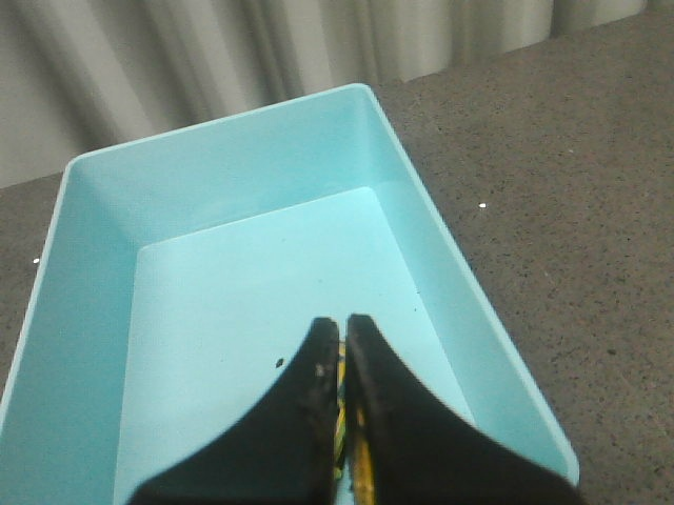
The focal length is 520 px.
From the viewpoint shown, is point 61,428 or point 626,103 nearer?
point 61,428

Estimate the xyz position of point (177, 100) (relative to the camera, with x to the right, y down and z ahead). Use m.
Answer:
(-0.169, -0.138, 0.550)

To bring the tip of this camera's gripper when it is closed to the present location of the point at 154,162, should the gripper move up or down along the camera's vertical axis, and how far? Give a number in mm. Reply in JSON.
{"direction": "up", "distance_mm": 86}

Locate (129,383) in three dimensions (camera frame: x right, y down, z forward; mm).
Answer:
(-142, 103, 356)

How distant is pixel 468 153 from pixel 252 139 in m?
0.20

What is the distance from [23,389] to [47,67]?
1.176 feet

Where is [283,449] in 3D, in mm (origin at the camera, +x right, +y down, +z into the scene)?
(-6, 25, 60)

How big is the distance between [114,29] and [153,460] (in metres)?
0.37

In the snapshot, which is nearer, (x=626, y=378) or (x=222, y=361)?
(x=626, y=378)

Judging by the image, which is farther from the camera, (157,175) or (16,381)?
(157,175)

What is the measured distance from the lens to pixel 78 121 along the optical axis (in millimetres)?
536

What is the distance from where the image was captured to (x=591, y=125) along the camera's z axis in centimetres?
48.0

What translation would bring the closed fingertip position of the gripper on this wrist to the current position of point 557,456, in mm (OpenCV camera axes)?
(82, 51, 79)

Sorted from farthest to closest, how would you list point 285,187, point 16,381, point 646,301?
1. point 285,187
2. point 646,301
3. point 16,381

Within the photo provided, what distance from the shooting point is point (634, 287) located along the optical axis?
1.169 feet

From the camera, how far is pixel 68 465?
0.27 metres

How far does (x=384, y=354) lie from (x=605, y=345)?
0.29m

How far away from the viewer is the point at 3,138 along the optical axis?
50.9cm

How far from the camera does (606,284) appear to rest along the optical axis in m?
0.36

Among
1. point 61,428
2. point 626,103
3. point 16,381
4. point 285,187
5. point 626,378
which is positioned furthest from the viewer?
point 626,103

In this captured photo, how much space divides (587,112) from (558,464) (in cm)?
39.1

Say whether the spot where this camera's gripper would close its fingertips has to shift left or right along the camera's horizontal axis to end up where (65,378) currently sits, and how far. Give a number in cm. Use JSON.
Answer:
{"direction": "left", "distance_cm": 15.2}

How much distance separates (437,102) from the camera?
542mm

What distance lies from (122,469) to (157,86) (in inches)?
14.23

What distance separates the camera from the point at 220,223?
17.74 inches

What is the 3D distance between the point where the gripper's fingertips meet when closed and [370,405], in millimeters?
42

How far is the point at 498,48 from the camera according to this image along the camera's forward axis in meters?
0.60
